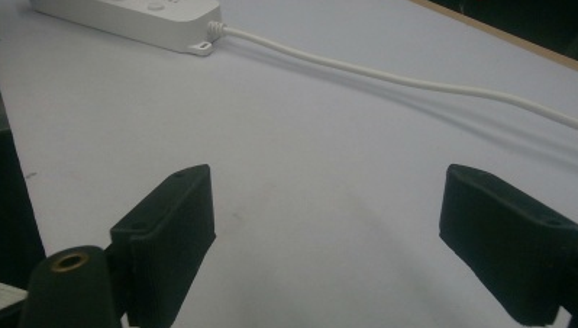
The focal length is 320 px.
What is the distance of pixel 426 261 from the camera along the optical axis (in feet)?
0.555

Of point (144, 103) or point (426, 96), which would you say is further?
point (426, 96)

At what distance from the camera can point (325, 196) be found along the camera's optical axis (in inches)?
7.65

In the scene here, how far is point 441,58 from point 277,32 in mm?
189

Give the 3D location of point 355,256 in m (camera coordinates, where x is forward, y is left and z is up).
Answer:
(0.167, -0.036, -0.049)

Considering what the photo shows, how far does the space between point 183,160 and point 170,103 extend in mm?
66

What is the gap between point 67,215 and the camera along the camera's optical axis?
0.555ft

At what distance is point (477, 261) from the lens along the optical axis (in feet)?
0.282

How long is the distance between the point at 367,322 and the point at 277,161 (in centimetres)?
11.0

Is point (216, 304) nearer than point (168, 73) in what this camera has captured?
Yes

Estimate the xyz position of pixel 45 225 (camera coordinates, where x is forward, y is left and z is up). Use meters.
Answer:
(0.163, 0.126, -0.032)

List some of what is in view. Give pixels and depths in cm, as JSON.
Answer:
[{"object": "strip", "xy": [125, 6], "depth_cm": 29.5}]

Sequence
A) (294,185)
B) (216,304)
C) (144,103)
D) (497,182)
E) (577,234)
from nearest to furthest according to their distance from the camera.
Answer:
(577,234), (497,182), (216,304), (294,185), (144,103)

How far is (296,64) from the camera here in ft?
1.014

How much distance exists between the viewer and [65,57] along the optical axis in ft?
0.916

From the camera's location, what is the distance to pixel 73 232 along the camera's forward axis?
0.532 feet

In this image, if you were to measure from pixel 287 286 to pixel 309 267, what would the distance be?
0.049 ft

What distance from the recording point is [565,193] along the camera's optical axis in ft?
0.710
